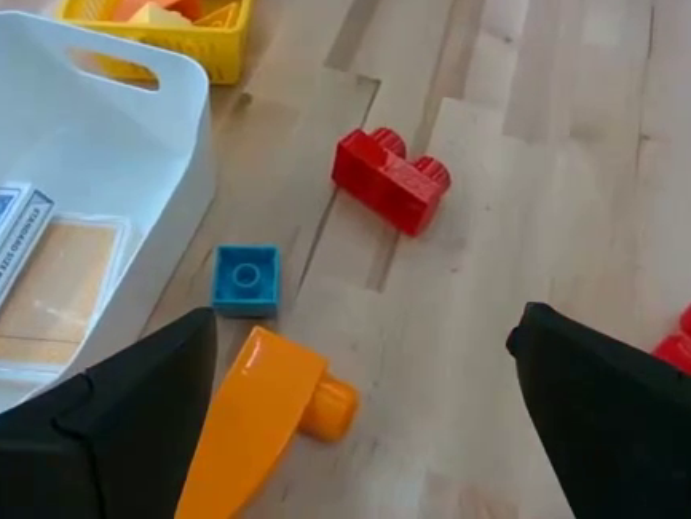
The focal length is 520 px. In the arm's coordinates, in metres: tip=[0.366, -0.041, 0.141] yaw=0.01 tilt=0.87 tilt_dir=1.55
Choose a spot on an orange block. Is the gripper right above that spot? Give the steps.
Orange block: pixel (267, 414)
Spot straight below the gripper: (333, 432)
Offset right in the image ≈ -0.029 m
Offset up in the image ≈ 0.006 m
Image right, in the arm's axes = (cos(yaw), sin(yaw)) = (cos(0.01), sin(0.01)) = (1.000, 0.010)
Image up, in the arm's axes = (-sin(yaw), cos(yaw)) = (-0.010, 1.000)
Move = offset right × image right + offset up × image up = -0.029 × (1.000, 0.010) + 0.006 × (-0.010, 1.000) = (-0.029, 0.006) m
Target = tip + move = (0.366, -0.041) + (-0.029, 0.006) = (0.337, -0.035) m
Length of the move = √((-0.029)² + 0.006²) = 0.030 m
Lined up (within 0.02 m)? 0.030 ≥ 0.02, so no
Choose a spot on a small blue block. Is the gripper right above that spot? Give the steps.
Small blue block: pixel (246, 278)
Spot straight below the gripper: (333, 432)
Offset right in the image ≈ -0.043 m
Offset up in the image ≈ 0.075 m
Image right, in the arm's axes = (cos(yaw), sin(yaw)) = (cos(0.01), sin(0.01)) = (1.000, 0.010)
Image up, in the arm's axes = (-sin(yaw), cos(yaw)) = (-0.010, 1.000)
Move = offset right × image right + offset up × image up = -0.043 × (1.000, 0.010) + 0.075 × (-0.010, 1.000) = (-0.044, 0.075) m
Target = tip + move = (0.366, -0.041) + (-0.044, 0.075) = (0.322, 0.034) m
Length of the move = √((-0.044)² + 0.075²) = 0.087 m
Lined up (within 0.02 m)? 0.087 ≥ 0.02, so no
